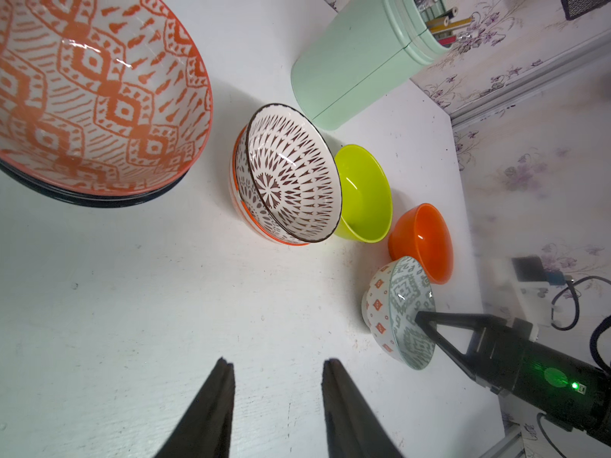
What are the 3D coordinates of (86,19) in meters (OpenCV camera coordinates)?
(-0.130, -0.117, 0.139)

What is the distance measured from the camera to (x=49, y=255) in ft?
0.511

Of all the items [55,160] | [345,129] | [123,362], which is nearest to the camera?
[55,160]

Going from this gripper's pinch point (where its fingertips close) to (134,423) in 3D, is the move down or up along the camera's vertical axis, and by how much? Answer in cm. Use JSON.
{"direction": "down", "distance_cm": 8.0}

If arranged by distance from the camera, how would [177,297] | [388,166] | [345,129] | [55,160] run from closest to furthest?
[55,160], [177,297], [345,129], [388,166]

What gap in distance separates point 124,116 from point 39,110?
0.144 ft

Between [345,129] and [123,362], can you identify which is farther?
[345,129]

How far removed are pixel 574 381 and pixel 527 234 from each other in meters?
0.519

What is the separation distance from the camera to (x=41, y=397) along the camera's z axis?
0.143m

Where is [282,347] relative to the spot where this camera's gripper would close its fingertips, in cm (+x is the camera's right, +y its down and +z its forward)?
(-1.6, 6.3, 16.5)

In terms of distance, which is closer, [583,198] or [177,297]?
[177,297]

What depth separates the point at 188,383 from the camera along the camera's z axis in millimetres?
198

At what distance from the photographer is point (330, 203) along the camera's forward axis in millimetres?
254

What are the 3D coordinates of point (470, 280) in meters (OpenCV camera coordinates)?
(0.360, 0.107, 0.606)

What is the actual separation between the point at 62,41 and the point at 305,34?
13.18 inches

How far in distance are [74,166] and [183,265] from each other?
0.335ft

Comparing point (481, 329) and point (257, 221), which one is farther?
point (481, 329)

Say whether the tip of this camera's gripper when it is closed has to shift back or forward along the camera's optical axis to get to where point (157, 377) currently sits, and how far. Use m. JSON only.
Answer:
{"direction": "forward", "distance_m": 0.089}

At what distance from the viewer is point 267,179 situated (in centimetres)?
24.9

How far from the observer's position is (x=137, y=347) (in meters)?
0.180

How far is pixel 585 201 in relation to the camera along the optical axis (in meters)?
0.608

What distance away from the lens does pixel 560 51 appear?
2.092 ft

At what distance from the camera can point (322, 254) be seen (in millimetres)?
321

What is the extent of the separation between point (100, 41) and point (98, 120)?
45mm

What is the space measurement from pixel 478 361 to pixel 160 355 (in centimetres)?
30.8

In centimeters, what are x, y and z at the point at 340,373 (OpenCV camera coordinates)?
(1.1, 4.4, 8.6)

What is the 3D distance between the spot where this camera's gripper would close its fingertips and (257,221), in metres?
0.120
